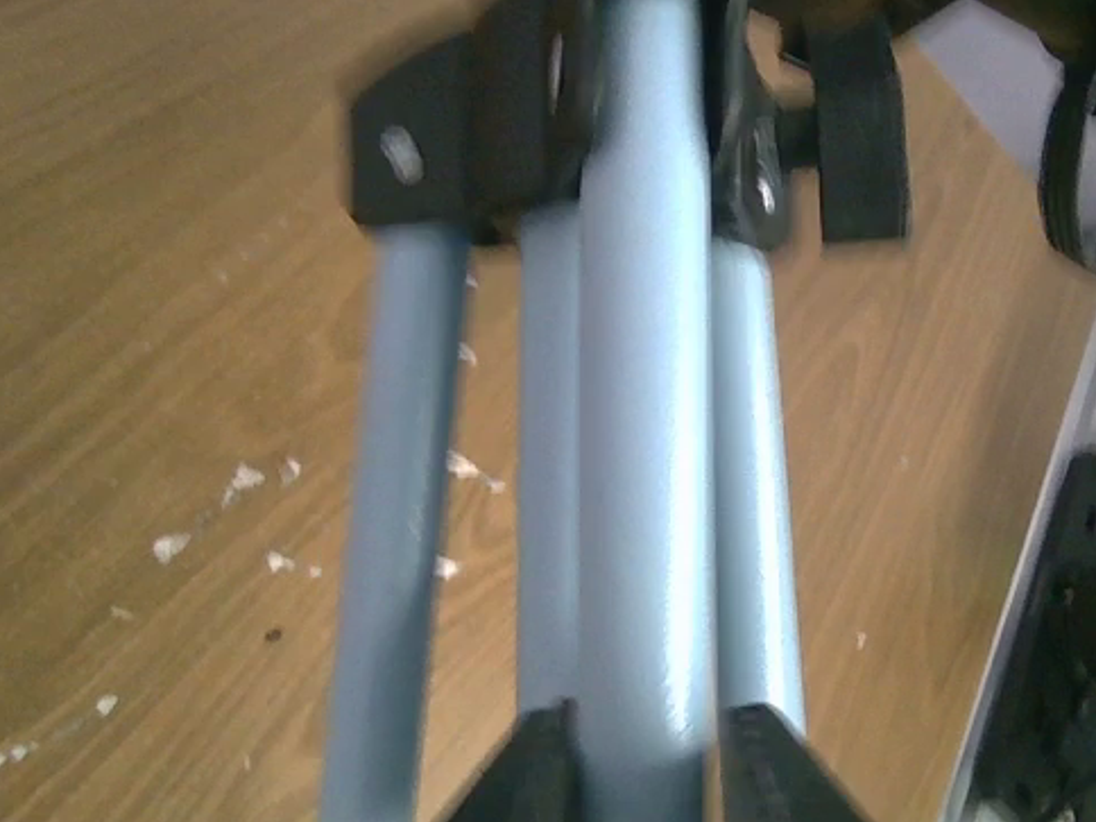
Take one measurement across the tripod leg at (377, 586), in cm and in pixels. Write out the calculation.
Actual size ≈ 1.1 cm
Edge pixels: (344, 583), (432, 592)
Apparent size = √((432 − 344)² + (592 − 583)²) = 88 px
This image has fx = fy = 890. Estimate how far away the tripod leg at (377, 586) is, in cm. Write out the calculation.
Distance = focal length × actual size ÷ apparent size = 890 × 1.1 ÷ 88 = 11.1 cm
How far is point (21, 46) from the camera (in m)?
0.235
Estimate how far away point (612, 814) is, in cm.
7.9
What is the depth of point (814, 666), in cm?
31.7
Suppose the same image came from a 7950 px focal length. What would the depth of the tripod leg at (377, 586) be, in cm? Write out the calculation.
Distance = focal length × actual size ÷ apparent size = 7950 × 1.1 ÷ 88 = 99.4 cm
